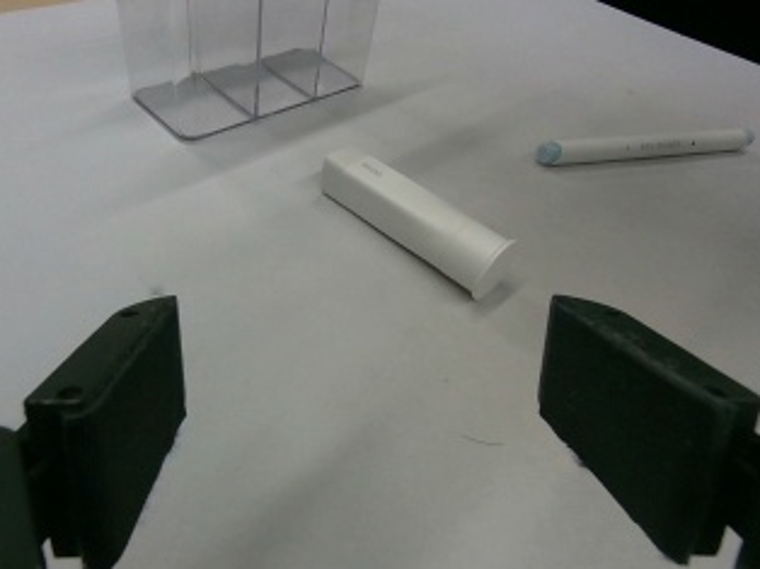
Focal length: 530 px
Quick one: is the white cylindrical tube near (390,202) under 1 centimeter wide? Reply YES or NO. NO
